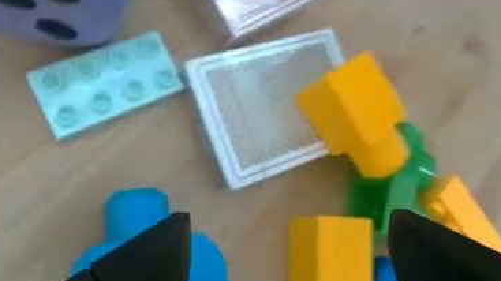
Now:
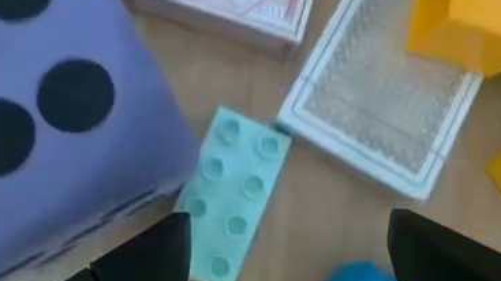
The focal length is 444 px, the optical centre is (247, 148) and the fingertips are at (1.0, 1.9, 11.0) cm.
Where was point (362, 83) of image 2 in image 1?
[252, 90]
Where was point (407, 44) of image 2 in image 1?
[297, 94]
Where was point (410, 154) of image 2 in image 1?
[247, 155]
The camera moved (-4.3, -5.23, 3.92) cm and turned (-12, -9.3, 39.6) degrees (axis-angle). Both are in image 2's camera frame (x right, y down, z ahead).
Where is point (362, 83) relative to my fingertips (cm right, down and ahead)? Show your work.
Same point in image 1: (252, 90)
Lens distortion: small
Without the rotation = (252, 90) rotated by (12, 9.3, -39.6) degrees = (248, -16)
Parallax in x = 248 - 362 = -114 px
Pixels from centre = 248 - 247 = 1 px
Depth = (focal length * move right - pixels from centre * move ahead) / parallax = (444 * (-4.3) - 1 * 3.92) / (-114) = (-1909.2 - 3.92) / (-114) = -1913.12 / (-114) = 16.8 cm
Right of the camera = (x - centre x) * depth / focal length = (362 - 247) * 16.8 / 444 = 4.4 cm
Down from the camera = (y - centre y) * depth / focal length = (83 - 148) * 16.8 / 444 = -2.5 cm
From the fingertips = (right, down, depth) - fingertips = (4.4, -2.5, 16.8) - (1.0, 1.9, 11.0) = (3.4, -4.4, 5.8) cm
Between the fingers? no
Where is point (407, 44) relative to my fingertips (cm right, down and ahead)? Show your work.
Same point in image 1: (297, 94)
Lens distortion: small
Without the rotation = (297, 94) rotated by (12, 9.3, -39.6) degrees = (288, -46)
Parallax in x = 288 - 407 = -119 px
Pixels from centre = 288 - 247 = 41 px
Depth = (focal length * move right - pixels from centre * move ahead) / parallax = (444 * (-4.3) - 41 * 3.92) / (-119) = (-1909.2 - 160.72) / (-119) = -2069.92 / (-119) = 17.4 cm
Right of the camera = (x - centre x) * depth / focal length = (407 - 247) * 17.4 / 444 = 6.3 cm
Down from the camera = (y - centre y) * depth / focal length = (44 - 148) * 17.4 / 444 = -4.1 cm
From the fingertips = (right, down, depth) - fingertips = (6.3, -4.1, 17.4) - (1.0, 1.9, 11.0) = (5.3, -6.0, 6.4) cm
Between the fingers? no
